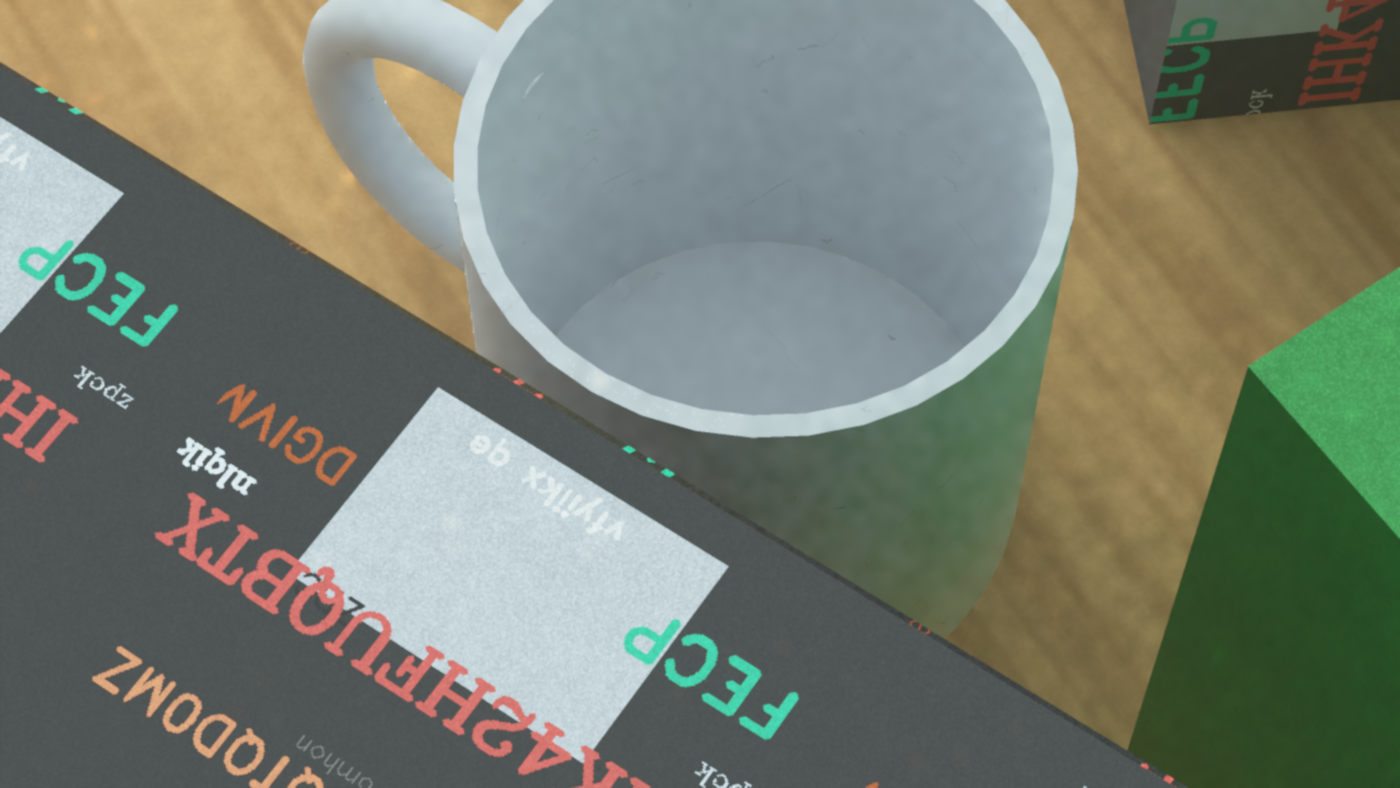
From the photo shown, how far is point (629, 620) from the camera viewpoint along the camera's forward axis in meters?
0.250

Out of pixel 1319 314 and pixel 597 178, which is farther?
pixel 1319 314

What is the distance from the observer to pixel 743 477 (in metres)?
0.402

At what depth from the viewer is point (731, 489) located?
40.5 centimetres

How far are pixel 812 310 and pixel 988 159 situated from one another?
5.8cm

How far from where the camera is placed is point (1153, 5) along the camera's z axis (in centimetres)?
50.2

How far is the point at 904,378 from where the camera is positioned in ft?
1.608

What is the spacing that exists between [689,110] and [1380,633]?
0.181m

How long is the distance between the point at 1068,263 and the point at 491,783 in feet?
0.901

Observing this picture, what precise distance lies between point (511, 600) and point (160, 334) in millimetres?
37

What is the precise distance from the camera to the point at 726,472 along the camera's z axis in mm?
401

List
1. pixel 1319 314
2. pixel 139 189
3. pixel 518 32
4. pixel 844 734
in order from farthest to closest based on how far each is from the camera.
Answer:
1. pixel 1319 314
2. pixel 518 32
3. pixel 139 189
4. pixel 844 734

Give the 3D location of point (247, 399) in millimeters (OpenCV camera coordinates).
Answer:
(-36, 0, 259)

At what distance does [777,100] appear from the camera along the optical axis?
1.526ft

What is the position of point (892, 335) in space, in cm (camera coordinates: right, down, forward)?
(2.9, -0.9, 49.3)

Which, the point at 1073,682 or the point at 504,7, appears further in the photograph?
the point at 504,7

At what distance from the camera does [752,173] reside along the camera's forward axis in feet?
1.585
